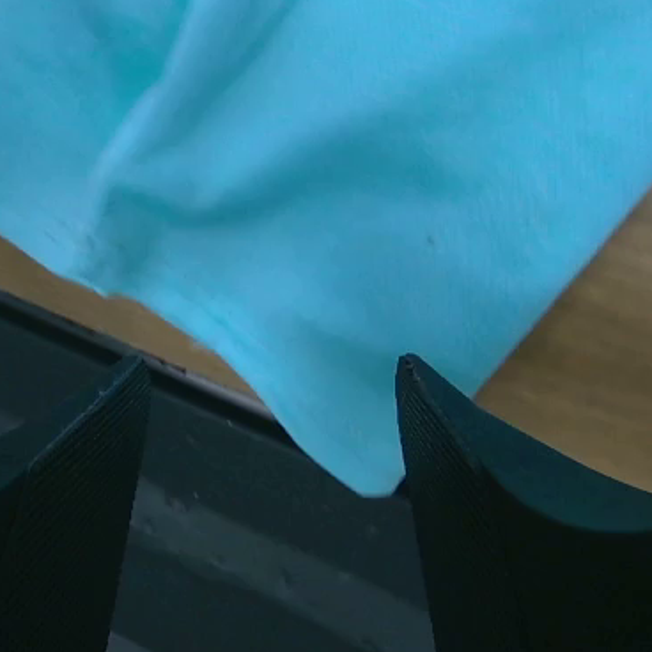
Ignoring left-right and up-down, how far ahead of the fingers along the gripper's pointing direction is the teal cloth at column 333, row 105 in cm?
That'd be 6.6cm.
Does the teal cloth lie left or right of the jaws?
Right, no doubt.
